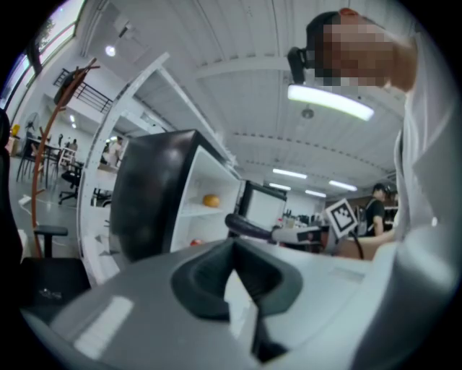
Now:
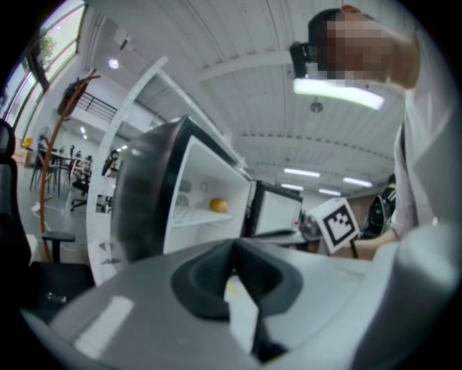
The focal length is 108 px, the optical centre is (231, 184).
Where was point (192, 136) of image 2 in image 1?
[199, 146]
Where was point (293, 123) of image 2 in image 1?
[284, 126]
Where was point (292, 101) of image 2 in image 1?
[285, 106]
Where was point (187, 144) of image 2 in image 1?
[195, 152]
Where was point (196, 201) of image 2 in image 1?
[190, 197]
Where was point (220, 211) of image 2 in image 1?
[212, 206]
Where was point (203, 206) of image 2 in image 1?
[197, 201]
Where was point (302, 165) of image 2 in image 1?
[291, 167]
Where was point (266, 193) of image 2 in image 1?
[254, 191]
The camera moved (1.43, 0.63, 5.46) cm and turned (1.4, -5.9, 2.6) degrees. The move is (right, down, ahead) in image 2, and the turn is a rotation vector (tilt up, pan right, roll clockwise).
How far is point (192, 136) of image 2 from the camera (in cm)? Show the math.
In image 1: (199, 146)
Lens distortion: small
Corrected for the turn = (199, 146) rotated by (-1.4, 5.9, -2.6) degrees = (209, 151)
Disparity in x = 209 - 192 = 17 px
Pixels from centre = 209 - 231 = -22 px
Depth = (focal length · move right - pixels from centre · move ahead) / disparity = (108 · 1.43 - (-22) · 5.46) / 17 = (154.44 - (-120.12)) / 17 = 274.56 / 17 = 16.2 cm
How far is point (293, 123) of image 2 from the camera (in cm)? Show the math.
In image 1: (284, 126)
Lens distortion: too large to triangulate
Estimated depth ≈ 188.1 cm
